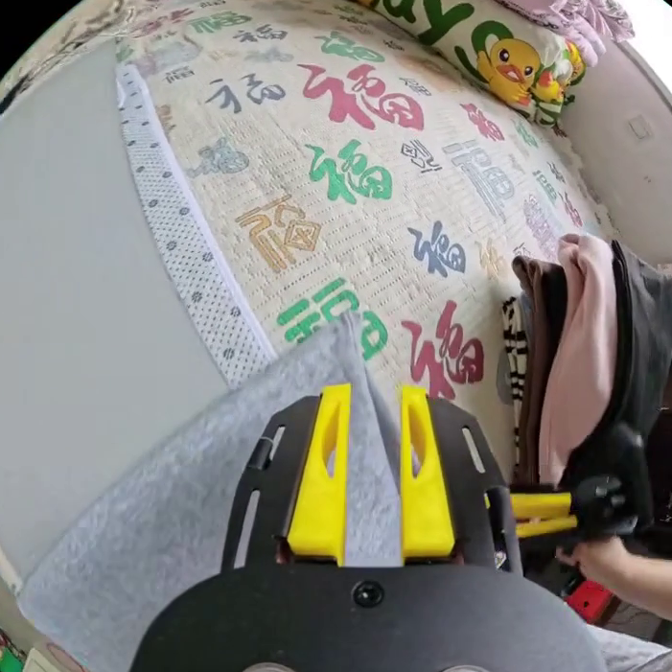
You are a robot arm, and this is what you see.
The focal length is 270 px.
camera-nearest of the bed @ column 372, row 172 and the gray long sleeve @ column 200, row 489 ... gray long sleeve
camera-nearest of the spot at column 252, row 181 and the spot at column 228, row 458 ... spot at column 228, row 458
camera-nearest of the spot at column 160, row 525 and the spot at column 529, row 400 ... spot at column 160, row 525
